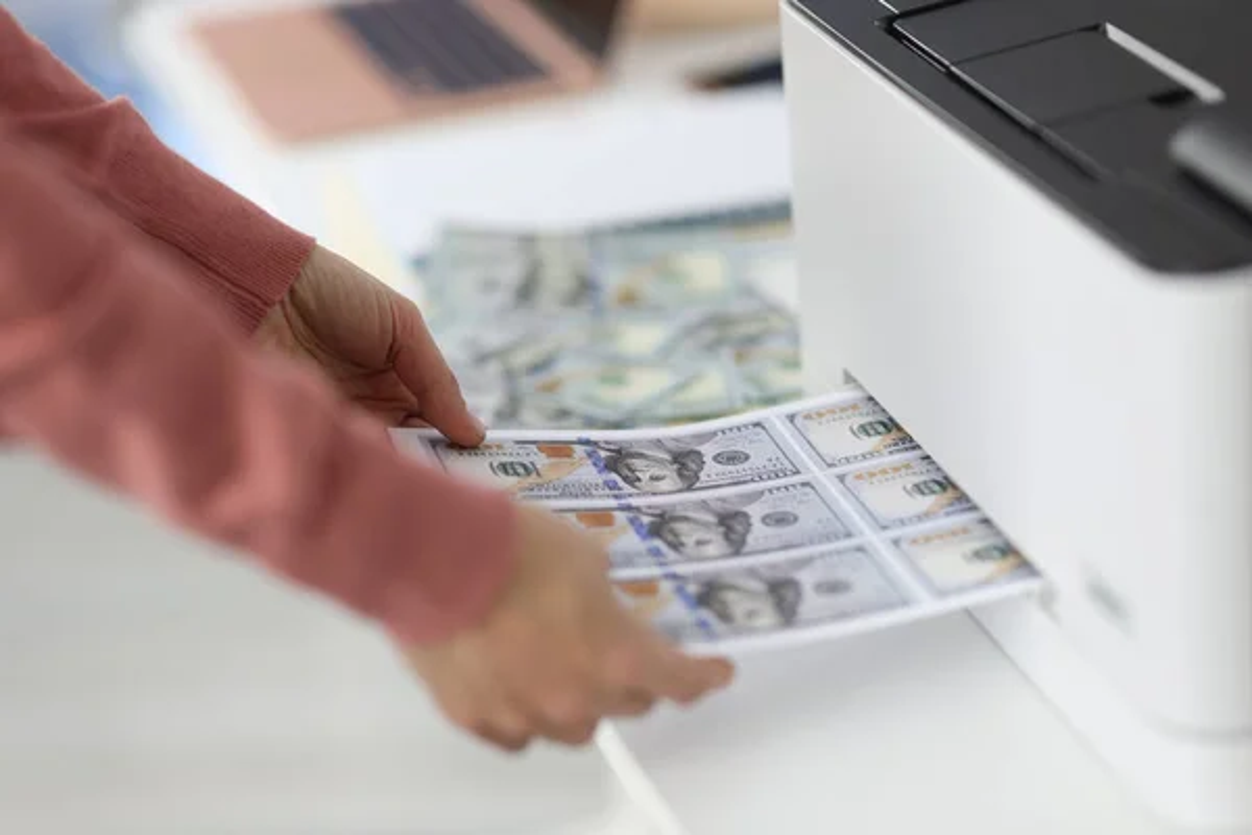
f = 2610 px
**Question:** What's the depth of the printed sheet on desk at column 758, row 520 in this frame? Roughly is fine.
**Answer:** 1.01 m

